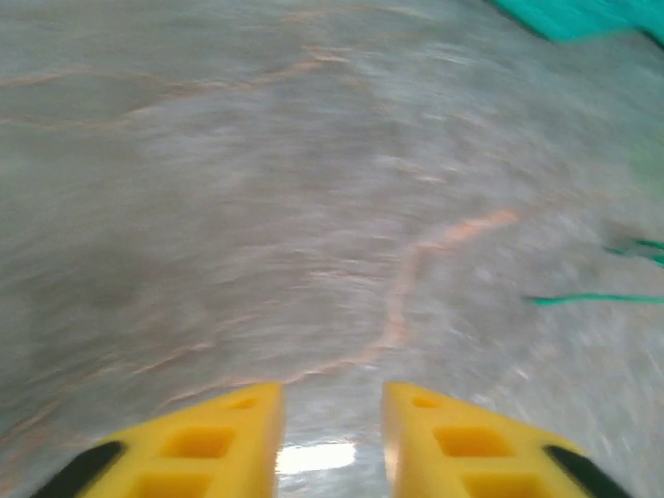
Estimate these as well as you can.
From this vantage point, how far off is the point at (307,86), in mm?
164 millimeters
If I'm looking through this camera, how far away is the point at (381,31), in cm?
18.5 centimeters
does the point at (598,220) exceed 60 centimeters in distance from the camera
no
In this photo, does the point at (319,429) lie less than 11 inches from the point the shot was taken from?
yes
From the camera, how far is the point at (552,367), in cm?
23.0 centimeters
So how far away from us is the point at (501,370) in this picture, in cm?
20.9 centimeters
